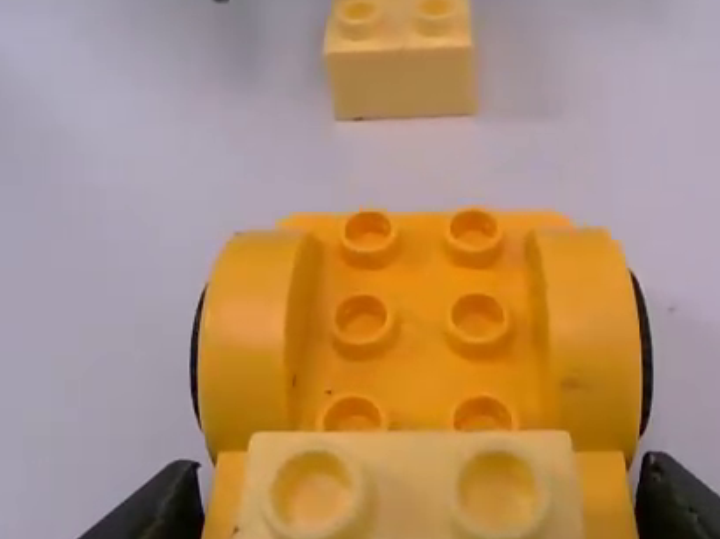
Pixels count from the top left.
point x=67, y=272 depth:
5.6 inches
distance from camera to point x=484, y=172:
5.7 inches
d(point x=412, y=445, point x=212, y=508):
1.0 inches
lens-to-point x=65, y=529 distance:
4.3 inches
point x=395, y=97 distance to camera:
6.0 inches
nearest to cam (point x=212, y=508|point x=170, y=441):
Point x=212, y=508
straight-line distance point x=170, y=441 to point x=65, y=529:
0.8 inches
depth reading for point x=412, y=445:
2.7 inches
